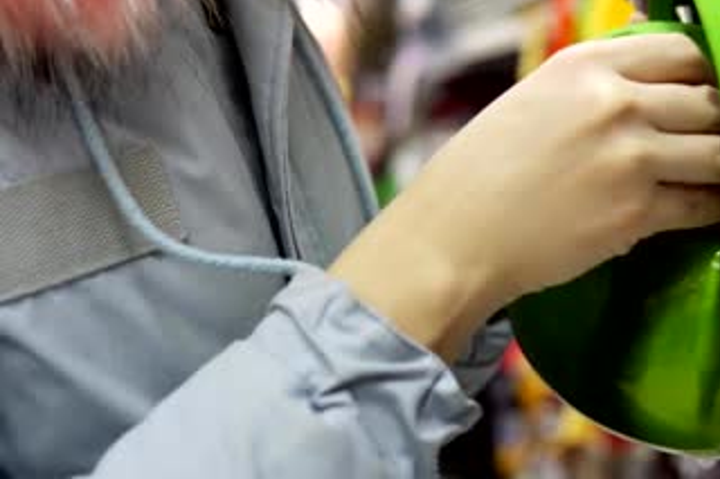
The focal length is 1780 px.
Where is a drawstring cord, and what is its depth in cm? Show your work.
Position in the image: (145, 221)
Opposite edges: (68, 88), (295, 275)
Size in the image = sqrt((295 - 68)^2 + (275 - 88)^2) = 294 px
Real size ≈ 13.7 cm
Depth = focal length * real size / size in the image = 1780 * 13.7 / 294 = 82.9 cm
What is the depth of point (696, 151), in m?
0.773
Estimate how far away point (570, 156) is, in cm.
78.4
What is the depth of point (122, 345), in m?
0.842
